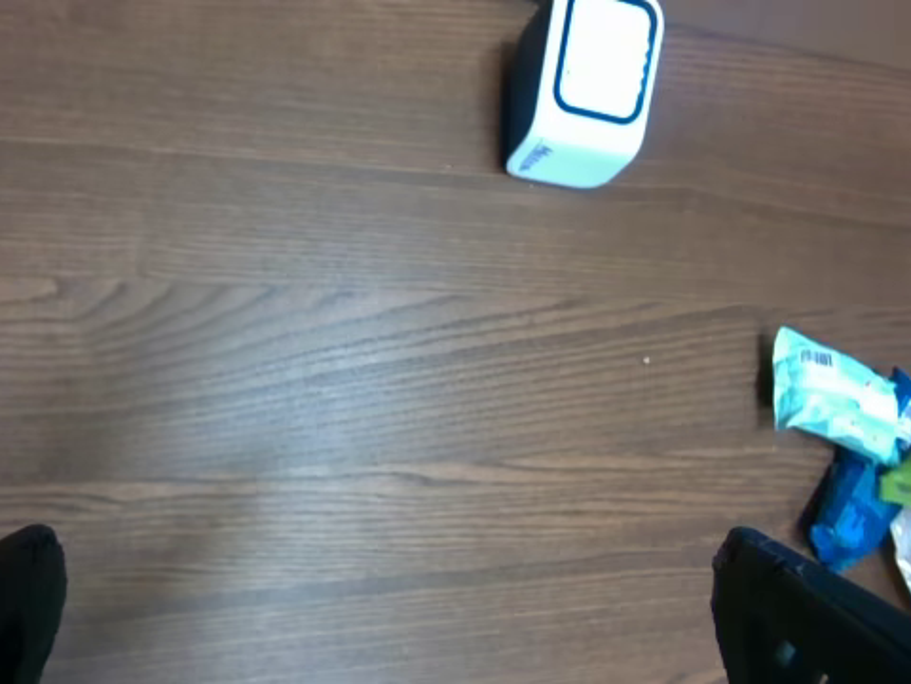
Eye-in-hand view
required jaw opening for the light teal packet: 6.9 cm
